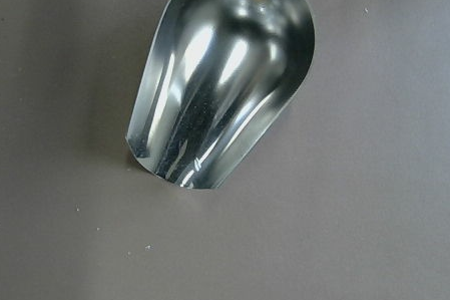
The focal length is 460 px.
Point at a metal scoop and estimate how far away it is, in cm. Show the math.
Position in the image: (220, 111)
Edge pixels: (160, 17), (311, 65)
Apparent size = √((311 - 160)² + (65 - 17)²) = 158 px
True size ≈ 9.8 cm
Depth = focal length · true size / apparent size = 460 · 9.8 / 158 = 28.5 cm
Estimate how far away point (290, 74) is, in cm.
29.2
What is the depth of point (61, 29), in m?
0.314
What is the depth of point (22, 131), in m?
0.311
